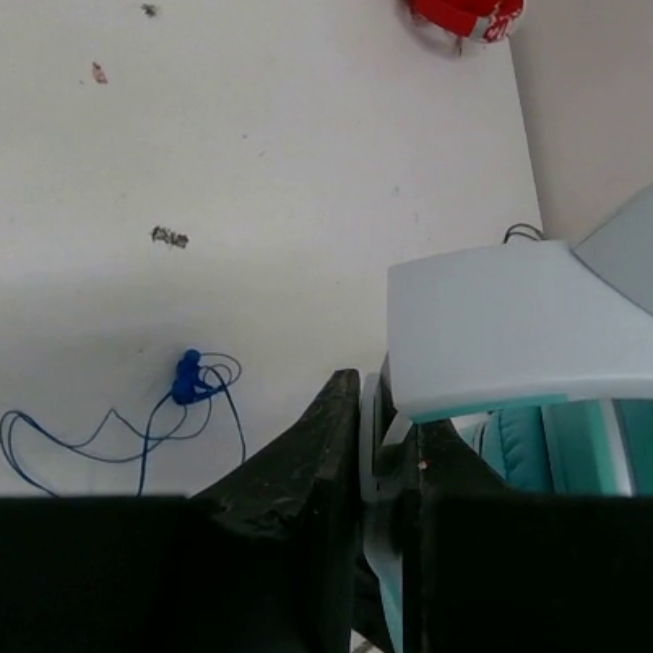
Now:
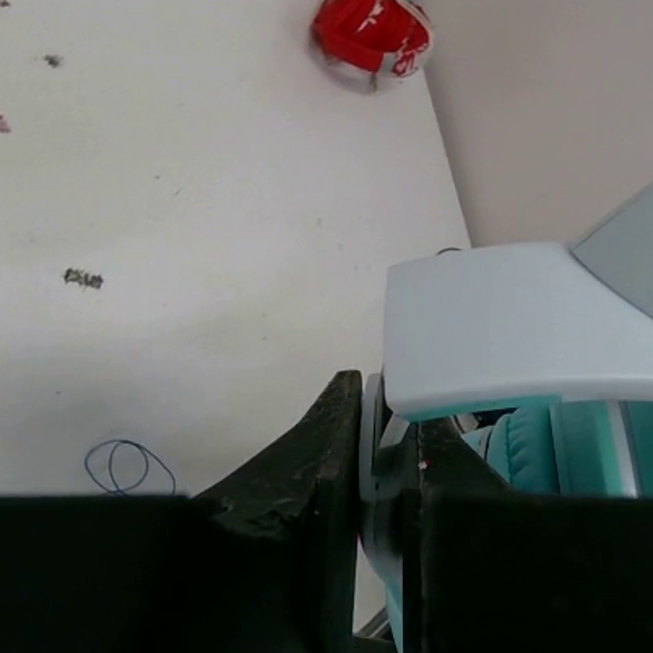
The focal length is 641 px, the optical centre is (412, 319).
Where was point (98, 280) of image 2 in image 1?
[183, 239]
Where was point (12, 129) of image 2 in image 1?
[109, 80]
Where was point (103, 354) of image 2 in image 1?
[185, 315]
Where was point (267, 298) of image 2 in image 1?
[342, 266]
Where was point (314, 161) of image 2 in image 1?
[395, 127]
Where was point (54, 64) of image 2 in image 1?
[151, 13]
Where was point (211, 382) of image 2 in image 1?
[285, 349]
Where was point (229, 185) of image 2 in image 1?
[313, 148]
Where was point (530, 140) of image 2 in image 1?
[615, 117]
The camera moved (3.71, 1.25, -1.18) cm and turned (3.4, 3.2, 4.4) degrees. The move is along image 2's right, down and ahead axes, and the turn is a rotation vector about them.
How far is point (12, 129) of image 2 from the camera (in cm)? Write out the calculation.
Match in image 1: (109, 80)
Lens distortion: too large to triangulate
Depth by eye ≈ 44.5 cm
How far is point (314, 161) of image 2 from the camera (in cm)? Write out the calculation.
Match in image 1: (395, 127)
Lens distortion: small
Without the rotation = (395, 127) rotated by (-3.4, -3.2, -4.4) degrees = (347, 170)
Parallax in x = 347 − 314 = 33 px
Pixels from centre = 347 − 412 = -65 px
Depth = (focal length × move right − pixels from centre × move ahead) / parallax = (641 × 3.71 − (-65) × (-1.18)) / 33 = (2378.11 − 76.7) / 33 = 2301.41 / 33 = 69.7 cm
